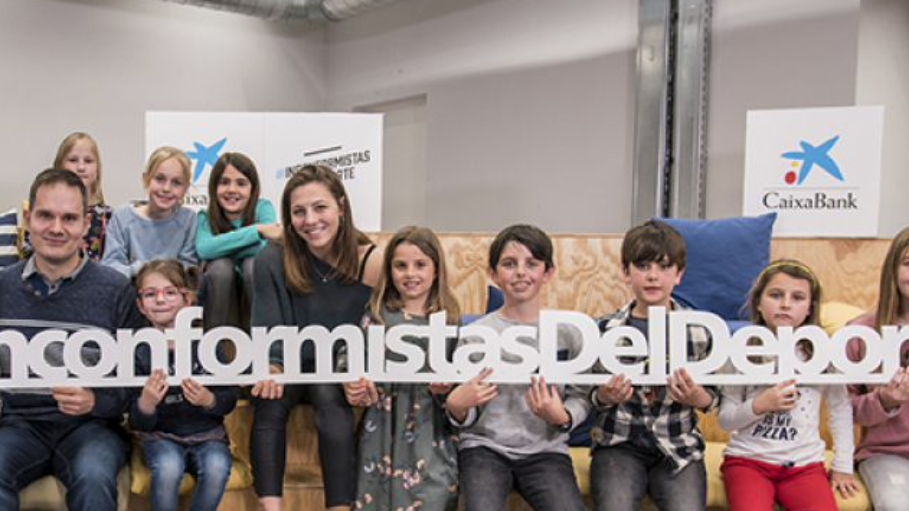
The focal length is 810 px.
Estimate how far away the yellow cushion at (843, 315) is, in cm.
251.8
